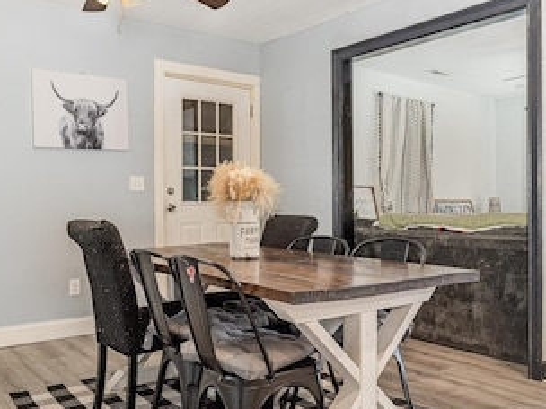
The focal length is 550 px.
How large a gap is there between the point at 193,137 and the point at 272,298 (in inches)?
127

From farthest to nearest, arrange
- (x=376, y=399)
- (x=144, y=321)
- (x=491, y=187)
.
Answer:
(x=491, y=187) → (x=144, y=321) → (x=376, y=399)

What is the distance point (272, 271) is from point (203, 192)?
2.80 meters

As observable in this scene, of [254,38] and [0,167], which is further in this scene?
[254,38]

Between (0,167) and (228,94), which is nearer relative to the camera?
(0,167)

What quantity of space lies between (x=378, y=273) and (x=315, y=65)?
2.93 metres

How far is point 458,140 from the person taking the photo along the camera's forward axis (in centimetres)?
770

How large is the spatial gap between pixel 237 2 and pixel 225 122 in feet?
3.90

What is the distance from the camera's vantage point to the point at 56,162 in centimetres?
398

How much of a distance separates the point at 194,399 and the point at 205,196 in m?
2.90

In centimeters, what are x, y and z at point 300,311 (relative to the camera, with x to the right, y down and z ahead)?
(9, 34, 173)

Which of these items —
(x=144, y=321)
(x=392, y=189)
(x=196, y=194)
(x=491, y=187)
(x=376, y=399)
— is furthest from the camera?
(x=491, y=187)

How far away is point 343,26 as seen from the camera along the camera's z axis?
4.33 metres

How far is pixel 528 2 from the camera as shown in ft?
10.3

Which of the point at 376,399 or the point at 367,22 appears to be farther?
the point at 367,22

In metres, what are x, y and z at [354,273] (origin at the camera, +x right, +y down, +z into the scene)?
(0.30, 0.26, 2.04)

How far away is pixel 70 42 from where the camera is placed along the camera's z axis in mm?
4048

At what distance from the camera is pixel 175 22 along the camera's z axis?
4470 mm

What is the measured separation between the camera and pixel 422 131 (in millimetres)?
7075

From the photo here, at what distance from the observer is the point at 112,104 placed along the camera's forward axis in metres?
4.21

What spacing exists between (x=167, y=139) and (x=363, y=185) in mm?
2549

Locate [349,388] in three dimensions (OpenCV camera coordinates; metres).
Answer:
(0.27, 0.66, 1.95)

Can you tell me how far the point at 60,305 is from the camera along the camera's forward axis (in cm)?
400
